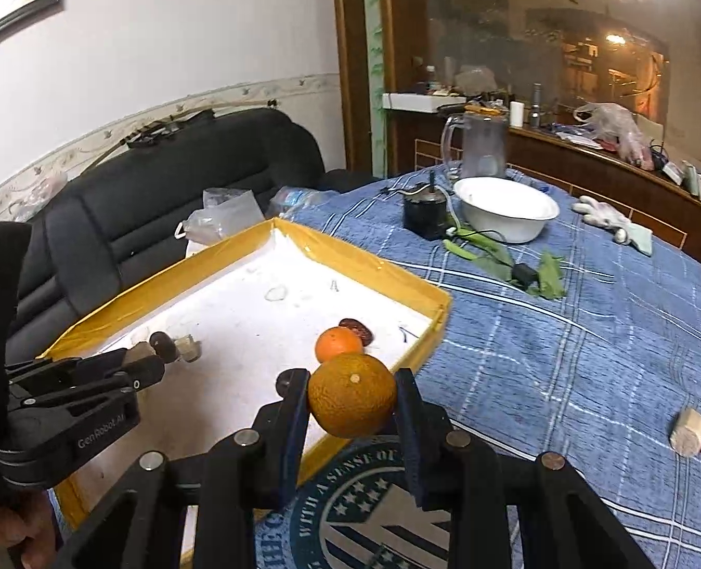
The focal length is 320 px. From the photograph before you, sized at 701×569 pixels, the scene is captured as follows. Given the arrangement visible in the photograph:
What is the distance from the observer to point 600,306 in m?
0.271

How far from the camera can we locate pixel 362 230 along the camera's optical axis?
404 mm

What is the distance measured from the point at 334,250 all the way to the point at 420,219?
0.126 m

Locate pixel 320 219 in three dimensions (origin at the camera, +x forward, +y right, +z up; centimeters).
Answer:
(43.5, -4.1, 9.0)

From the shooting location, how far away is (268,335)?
0.884ft

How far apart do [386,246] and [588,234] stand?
34.0 cm

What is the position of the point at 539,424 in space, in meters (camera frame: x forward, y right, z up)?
(0.185, 0.136, -0.099)

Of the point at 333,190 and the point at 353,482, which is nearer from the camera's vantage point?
the point at 353,482

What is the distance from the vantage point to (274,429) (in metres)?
0.077

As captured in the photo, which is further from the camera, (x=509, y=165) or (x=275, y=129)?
(x=275, y=129)

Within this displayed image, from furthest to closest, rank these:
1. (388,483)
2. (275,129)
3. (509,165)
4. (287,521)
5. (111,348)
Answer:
(275,129)
(509,165)
(111,348)
(388,483)
(287,521)

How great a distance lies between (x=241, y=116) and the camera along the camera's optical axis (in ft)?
3.293

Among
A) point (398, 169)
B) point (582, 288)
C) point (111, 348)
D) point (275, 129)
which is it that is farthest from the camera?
point (398, 169)

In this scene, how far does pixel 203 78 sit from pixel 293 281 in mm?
1148

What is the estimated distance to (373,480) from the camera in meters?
0.170

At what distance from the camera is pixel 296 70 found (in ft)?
4.023

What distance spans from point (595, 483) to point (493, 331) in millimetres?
157

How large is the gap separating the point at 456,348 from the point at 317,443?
0.489 ft

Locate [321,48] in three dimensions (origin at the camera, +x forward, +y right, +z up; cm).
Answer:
(124.5, -14.1, 115.5)

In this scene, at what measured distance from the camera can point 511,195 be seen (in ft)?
1.401

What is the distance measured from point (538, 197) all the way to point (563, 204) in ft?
0.510

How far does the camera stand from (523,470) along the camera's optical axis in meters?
0.060

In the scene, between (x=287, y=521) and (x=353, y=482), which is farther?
(x=353, y=482)
